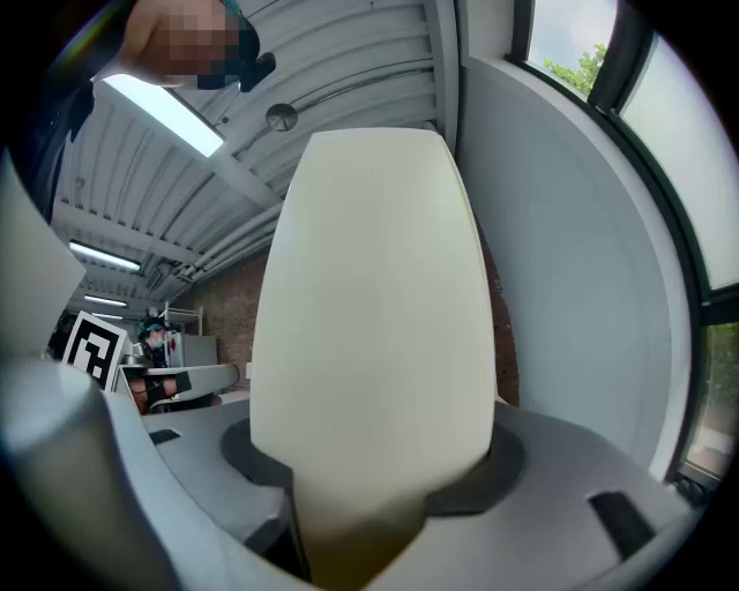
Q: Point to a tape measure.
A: This photo doesn't show any tape measure.
